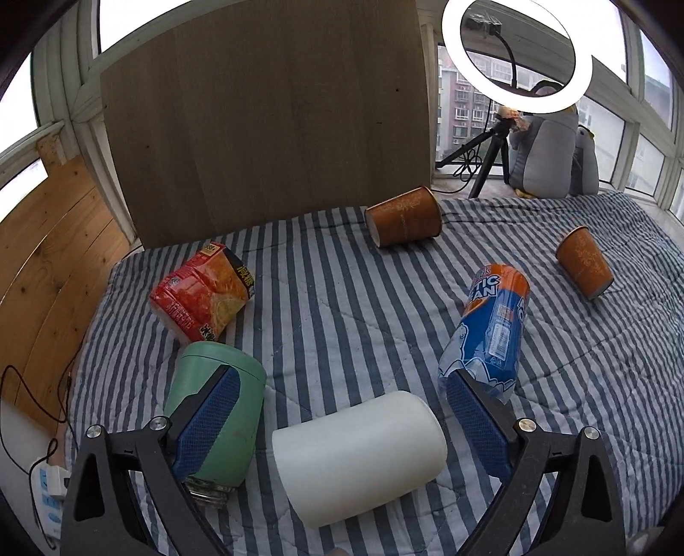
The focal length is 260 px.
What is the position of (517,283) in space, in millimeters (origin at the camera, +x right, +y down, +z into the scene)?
(156, -8, 198)

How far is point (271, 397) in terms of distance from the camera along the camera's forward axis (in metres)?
0.217

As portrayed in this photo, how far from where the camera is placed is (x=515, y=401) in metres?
0.185

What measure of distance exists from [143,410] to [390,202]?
0.378 meters

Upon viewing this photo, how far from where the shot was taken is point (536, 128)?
0.362 metres

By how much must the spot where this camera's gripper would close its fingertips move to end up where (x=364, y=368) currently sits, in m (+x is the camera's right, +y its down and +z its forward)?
(0.019, 0.033, 0.100)

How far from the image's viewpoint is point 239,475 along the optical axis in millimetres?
149

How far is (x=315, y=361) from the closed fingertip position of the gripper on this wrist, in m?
0.114

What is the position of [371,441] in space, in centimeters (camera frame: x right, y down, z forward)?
(1.5, 7.8, 12.2)

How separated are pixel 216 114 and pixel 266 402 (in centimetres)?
39.3

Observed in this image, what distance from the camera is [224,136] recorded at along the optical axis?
0.320 meters

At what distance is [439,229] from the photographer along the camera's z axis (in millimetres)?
313

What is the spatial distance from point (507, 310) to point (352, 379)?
145 millimetres

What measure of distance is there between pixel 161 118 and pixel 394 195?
41.6 cm

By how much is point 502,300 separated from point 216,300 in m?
0.256

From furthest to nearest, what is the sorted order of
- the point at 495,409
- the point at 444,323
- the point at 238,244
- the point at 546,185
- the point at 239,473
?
the point at 546,185, the point at 238,244, the point at 444,323, the point at 239,473, the point at 495,409

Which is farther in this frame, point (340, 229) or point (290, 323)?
point (340, 229)

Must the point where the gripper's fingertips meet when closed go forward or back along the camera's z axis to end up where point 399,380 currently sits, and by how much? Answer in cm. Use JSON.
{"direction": "forward", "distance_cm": 8.9}

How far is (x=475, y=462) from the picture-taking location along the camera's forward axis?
0.517 ft

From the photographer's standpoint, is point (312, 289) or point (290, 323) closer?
point (290, 323)

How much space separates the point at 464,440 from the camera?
17.2 centimetres

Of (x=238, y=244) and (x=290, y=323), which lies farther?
(x=238, y=244)

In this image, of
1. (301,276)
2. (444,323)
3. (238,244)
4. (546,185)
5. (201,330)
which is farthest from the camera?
(546,185)

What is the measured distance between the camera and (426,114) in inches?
13.06

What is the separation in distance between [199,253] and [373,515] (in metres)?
0.287

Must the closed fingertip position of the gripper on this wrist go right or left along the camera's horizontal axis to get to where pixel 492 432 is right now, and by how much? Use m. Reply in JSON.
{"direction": "right", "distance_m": 0.048}

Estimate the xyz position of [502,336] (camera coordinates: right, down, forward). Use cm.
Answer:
(11.8, 3.3, 16.8)
